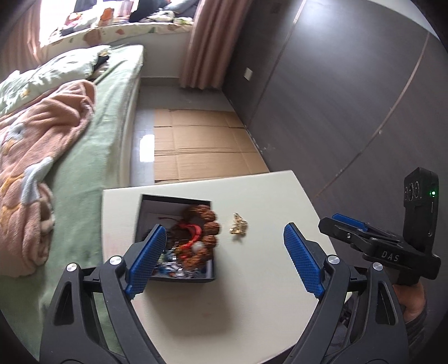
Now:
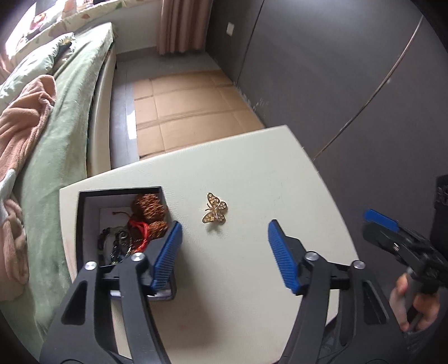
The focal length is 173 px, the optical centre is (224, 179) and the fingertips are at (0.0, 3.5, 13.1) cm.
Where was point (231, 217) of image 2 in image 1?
[250, 233]
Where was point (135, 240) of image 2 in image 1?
[181, 239]
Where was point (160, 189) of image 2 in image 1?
[210, 203]
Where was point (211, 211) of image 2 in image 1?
[237, 226]
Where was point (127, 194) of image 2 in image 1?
[180, 203]
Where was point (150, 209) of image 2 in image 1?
[207, 214]
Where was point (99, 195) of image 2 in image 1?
[155, 200]
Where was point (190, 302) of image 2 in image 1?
[215, 293]
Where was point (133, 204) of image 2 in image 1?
[185, 211]
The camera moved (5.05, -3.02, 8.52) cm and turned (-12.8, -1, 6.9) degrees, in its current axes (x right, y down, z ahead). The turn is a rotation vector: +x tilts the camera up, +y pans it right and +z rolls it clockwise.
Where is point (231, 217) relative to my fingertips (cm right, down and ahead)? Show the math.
In image 1: (250, 233)
Lens distortion: too large to triangulate
Depth by eye ≈ 23.1 cm
Right of the camera = (x − centre x) × depth / focal length = (231 − 224) × 23.1 / 173 = 0.9 cm
Down from the camera = (y − centre y) × depth / focal length = (217 − 179) × 23.1 / 173 = 5.1 cm
Offset = (right, down, depth) − fingertips = (0.9, 5.1, 23.1) − (0.0, 3.5, 13.1) = (0.9, 1.6, 10.0) cm
Between the fingers? no
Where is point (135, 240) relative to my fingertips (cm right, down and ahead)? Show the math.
In image 1: (181, 239)
Lens distortion: too large to triangulate
Depth by eye ≈ 17.7 cm
Right of the camera ≈ -10.6 cm
Down from the camera ≈ 7.3 cm
Offset = (right, down, depth) − fingertips = (-10.6, 7.3, 17.7) − (0.0, 3.5, 13.1) = (-10.6, 3.8, 4.6) cm
Between the fingers? no
